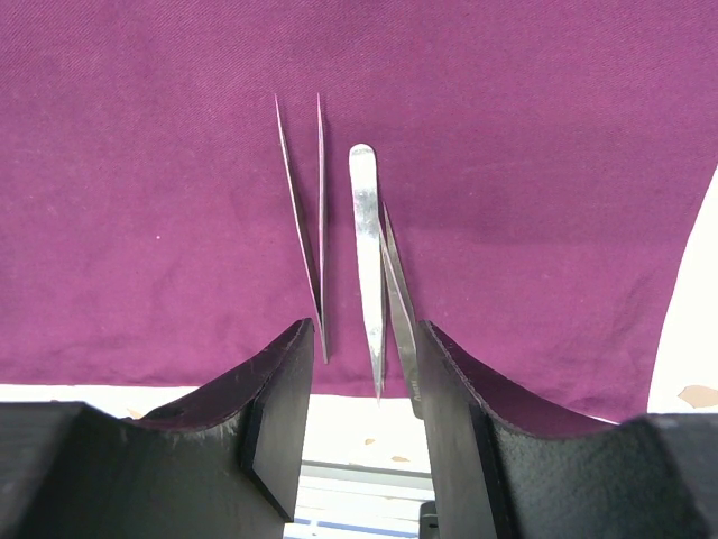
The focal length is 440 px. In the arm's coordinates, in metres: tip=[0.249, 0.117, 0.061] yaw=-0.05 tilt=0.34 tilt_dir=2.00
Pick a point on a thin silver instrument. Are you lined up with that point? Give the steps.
Thin silver instrument: at (362, 160)
Spot straight below the gripper: (383, 258)
Offset right in the image: about -0.008 m
Offset up in the image: about 0.042 m
Image right, in the arm's axes = (cos(yaw), sin(yaw)) = (cos(-0.05), sin(-0.05)) = (0.999, -0.050)
Image up, in the arm's axes = (-sin(yaw), cos(yaw)) = (0.050, 0.999)
Move = offset right * image right + offset up * image up = -0.008 * (0.999, -0.050) + 0.042 * (0.050, 0.999) = (-0.006, 0.042) m
New position = tip + move = (0.249, 0.117) + (-0.006, 0.042) = (0.243, 0.159) m
Distance to move = sqrt((-0.006)^2 + 0.042^2) = 0.042 m
Lined up (within 0.02 m)? 0.042 >= 0.02, so no
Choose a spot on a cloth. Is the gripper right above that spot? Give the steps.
Cloth: at (542, 134)
Spot straight below the gripper: (383, 258)
Offset right in the image: about 0.055 m
Offset up in the image: about 0.055 m
Image right, in the arm's axes = (cos(yaw), sin(yaw)) = (cos(-0.05), sin(-0.05)) = (0.999, -0.050)
Image up, in the arm's axes = (-sin(yaw), cos(yaw)) = (0.050, 0.999)
Move = offset right * image right + offset up * image up = 0.055 * (0.999, -0.050) + 0.055 * (0.050, 0.999) = (0.058, 0.052) m
New position = tip + move = (0.249, 0.117) + (0.058, 0.052) = (0.307, 0.169) m
Distance to move = sqrt(0.058^2 + 0.052^2) = 0.078 m
Lined up (within 0.02 m)? 0.078 >= 0.02, so no
